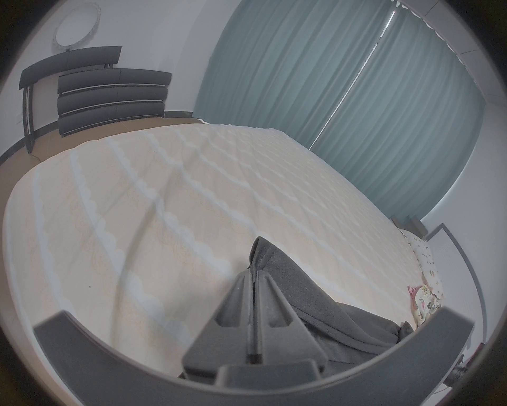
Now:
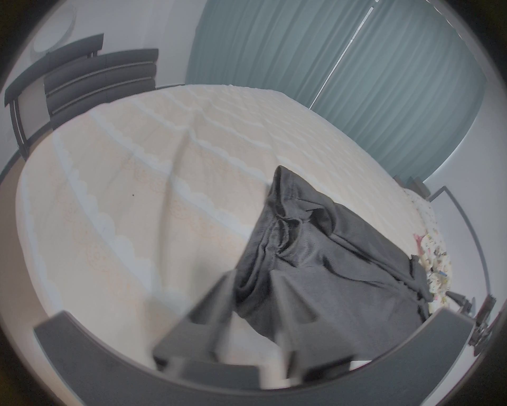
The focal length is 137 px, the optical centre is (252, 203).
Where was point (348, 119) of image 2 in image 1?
[347, 159]
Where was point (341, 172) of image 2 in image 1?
[333, 237]
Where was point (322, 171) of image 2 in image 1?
[309, 244]
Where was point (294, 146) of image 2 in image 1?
[281, 211]
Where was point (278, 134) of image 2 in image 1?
[266, 194]
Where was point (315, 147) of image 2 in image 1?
[307, 207]
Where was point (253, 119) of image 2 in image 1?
[241, 174]
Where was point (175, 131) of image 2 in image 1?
[144, 198]
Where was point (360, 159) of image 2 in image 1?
[357, 208]
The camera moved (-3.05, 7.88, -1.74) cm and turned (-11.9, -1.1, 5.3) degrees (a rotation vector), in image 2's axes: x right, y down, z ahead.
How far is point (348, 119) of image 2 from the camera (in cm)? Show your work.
In image 1: (347, 159)
Lens distortion: too large to triangulate
Depth by eye ≈ 104.2 cm
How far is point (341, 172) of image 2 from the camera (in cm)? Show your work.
In image 1: (333, 237)
Lens distortion: too large to triangulate
Depth by eye ≈ 30.3 cm
